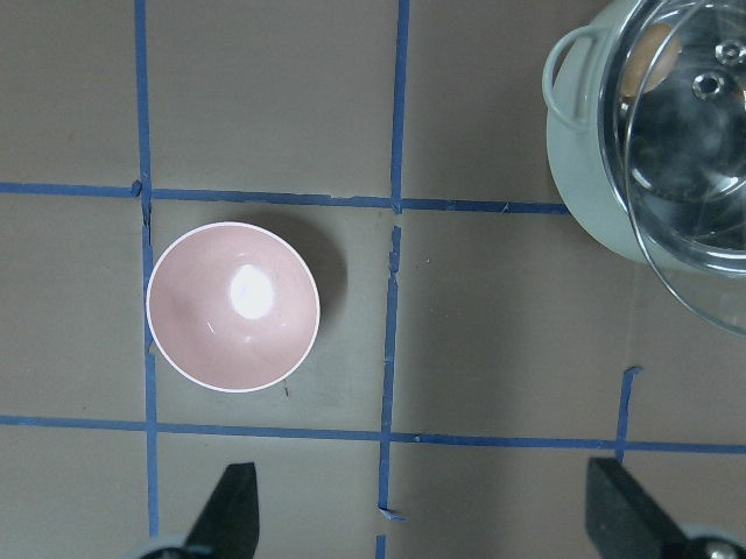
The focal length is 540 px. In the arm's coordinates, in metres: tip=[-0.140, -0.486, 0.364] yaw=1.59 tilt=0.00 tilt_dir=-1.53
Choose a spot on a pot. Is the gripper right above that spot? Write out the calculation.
Pot: pixel (654, 136)
Where the gripper would land: (393, 297)
Offset right in the picture ≈ 0.224 m
Offset up in the picture ≈ 0.141 m
Picture right, in the arm's axes = (cos(yaw), sin(yaw)) = (cos(1.59), sin(1.59)) = (-0.019, 1.000)
Picture up, in the arm's axes = (-sin(yaw), cos(yaw)) = (-1.000, -0.019)
Move = offset right * picture right + offset up * picture up = 0.224 * (-0.019, 1.000) + 0.141 * (-1.000, -0.019) = (-0.145, 0.221) m
New position = tip + move = (-0.140, -0.486) + (-0.145, 0.221) = (-0.285, -0.265) m
Distance to move = sqrt((-0.145)^2 + 0.221^2) = 0.264 m
Lined up (within 0.02 m)? 0.264 >= 0.02, so no
